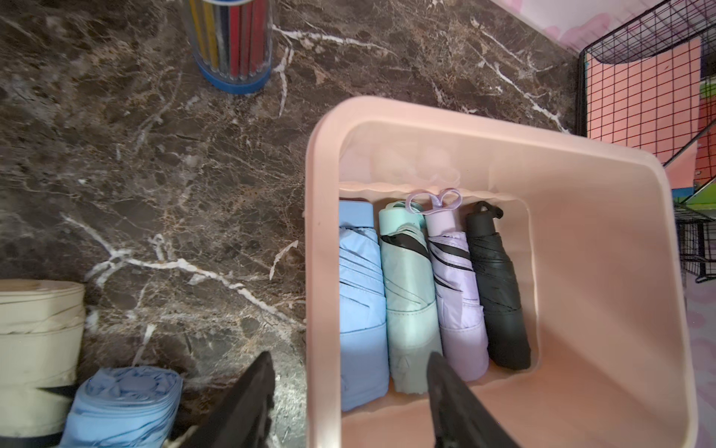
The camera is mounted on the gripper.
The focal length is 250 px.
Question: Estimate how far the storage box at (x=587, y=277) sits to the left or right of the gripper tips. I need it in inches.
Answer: right by 8.9 inches

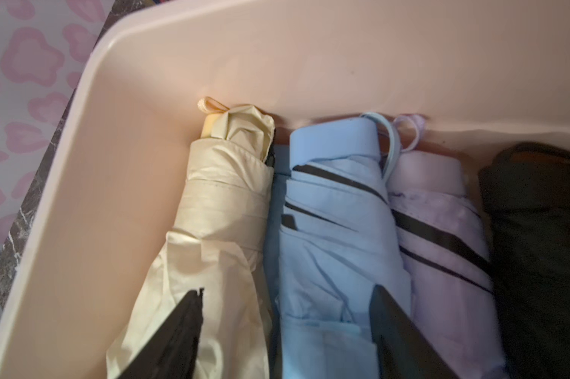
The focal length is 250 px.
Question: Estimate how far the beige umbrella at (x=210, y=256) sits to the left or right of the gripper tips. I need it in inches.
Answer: left by 1.4 inches

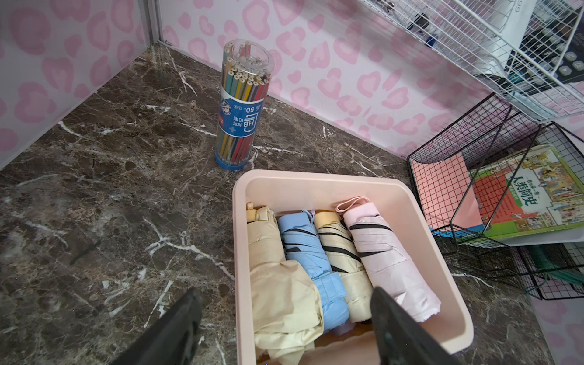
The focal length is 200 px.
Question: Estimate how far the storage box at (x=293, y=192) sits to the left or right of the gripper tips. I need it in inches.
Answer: right by 0.4 inches

